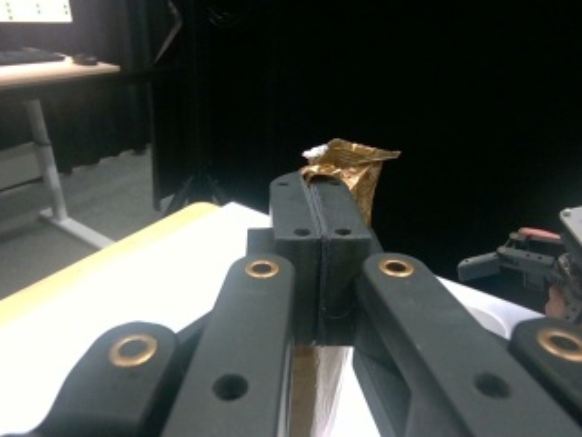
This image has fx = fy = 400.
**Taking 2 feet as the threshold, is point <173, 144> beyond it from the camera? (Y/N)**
Y.

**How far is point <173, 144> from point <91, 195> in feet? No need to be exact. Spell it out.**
Three feet.

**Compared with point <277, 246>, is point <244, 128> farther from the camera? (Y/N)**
Y.

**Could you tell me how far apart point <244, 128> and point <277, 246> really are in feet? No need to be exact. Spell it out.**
Five feet.

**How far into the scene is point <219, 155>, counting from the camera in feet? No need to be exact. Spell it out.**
Six feet.

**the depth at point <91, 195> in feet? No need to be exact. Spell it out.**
Seven feet.

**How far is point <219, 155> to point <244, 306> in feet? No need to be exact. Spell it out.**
Five feet.

